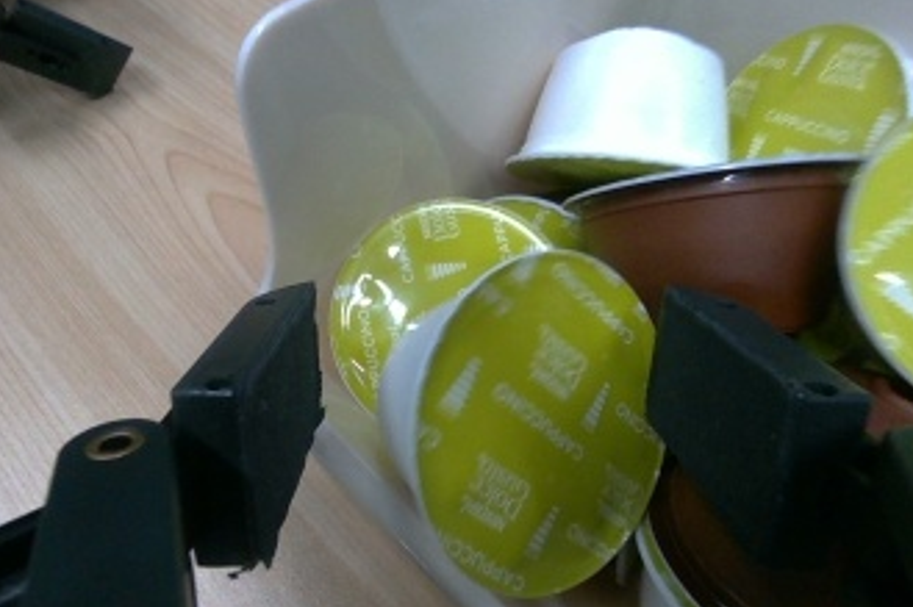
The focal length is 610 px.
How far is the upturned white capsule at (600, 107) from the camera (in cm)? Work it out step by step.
True size ≈ 4.1 cm
Edge pixels: (534, 119), (725, 86)
Size in pixels = √((725 - 534)² + (119 - 86)²) = 194 px
Distance = focal length × true size / size in pixels = 610 × 4.1 / 194 = 12.9 cm
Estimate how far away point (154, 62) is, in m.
0.253
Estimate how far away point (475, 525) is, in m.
0.084
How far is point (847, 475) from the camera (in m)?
0.062
